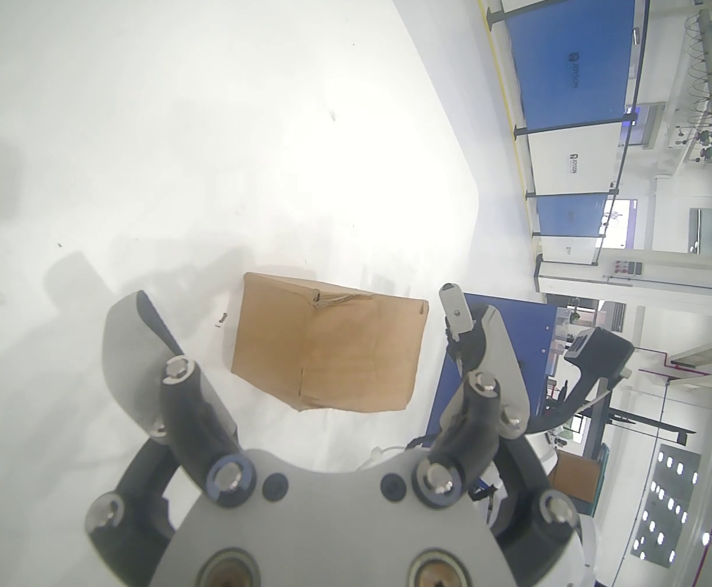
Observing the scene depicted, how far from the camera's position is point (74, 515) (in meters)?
0.138

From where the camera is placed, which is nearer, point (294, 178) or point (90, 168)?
point (90, 168)

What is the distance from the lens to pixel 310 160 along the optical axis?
24.5 cm

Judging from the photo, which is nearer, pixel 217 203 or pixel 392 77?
pixel 217 203

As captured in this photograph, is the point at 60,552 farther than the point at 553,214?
No

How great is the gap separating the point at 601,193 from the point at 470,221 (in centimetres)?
473.2

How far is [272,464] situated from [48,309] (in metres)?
0.151

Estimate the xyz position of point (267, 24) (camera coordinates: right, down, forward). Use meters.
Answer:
(-0.065, -0.200, 0.193)

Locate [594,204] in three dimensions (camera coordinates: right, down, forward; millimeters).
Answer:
(3546, -1313, 4151)

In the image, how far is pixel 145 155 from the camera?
0.485 feet

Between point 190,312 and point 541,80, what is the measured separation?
12.741ft

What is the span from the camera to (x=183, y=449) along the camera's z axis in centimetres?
6.6

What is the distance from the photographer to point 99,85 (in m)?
0.125

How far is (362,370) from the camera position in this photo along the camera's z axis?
0.176m

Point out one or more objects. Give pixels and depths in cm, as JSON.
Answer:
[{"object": "carton", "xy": [325, 354], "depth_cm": 16.3}]

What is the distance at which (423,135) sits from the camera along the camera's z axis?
405mm

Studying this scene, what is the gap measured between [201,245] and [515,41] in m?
3.614

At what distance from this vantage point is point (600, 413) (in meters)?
1.505
